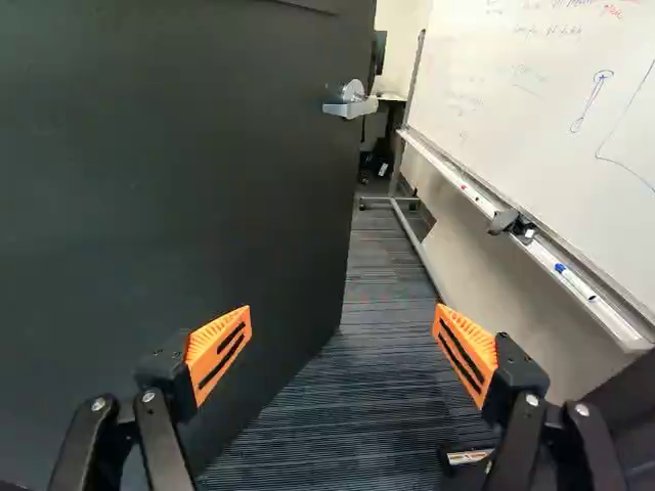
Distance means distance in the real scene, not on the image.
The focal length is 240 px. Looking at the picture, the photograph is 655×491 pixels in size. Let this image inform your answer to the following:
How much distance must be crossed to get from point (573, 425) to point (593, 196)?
776 millimetres

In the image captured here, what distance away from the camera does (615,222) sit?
1.800ft

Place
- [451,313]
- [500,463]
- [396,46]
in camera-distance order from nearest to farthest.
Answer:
[500,463] → [451,313] → [396,46]

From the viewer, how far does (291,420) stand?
3.036 feet

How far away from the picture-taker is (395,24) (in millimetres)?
2481

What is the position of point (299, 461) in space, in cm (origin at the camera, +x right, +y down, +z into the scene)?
(-12.8, 71.1, 83.6)

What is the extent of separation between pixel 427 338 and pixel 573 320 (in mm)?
604

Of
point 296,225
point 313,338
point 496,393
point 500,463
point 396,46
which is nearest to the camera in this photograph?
point 500,463

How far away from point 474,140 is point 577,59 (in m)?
0.437

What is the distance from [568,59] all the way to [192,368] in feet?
3.465

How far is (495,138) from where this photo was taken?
36.34 inches

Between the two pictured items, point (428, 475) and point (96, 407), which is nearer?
point (96, 407)

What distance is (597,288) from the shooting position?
23.52 inches

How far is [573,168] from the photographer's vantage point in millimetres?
642

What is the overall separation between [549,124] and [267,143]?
2.670 ft

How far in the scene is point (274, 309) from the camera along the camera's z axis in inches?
28.85

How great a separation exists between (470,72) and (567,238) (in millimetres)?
869

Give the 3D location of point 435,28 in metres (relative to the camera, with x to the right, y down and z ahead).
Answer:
(0.571, -1.318, 1.384)

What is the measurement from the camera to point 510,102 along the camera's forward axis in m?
0.850

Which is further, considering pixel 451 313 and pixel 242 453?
pixel 242 453

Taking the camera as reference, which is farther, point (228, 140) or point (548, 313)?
point (548, 313)

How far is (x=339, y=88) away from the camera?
0.549 metres

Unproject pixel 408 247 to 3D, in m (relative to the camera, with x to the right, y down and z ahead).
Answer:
(0.539, -0.071, 1.818)
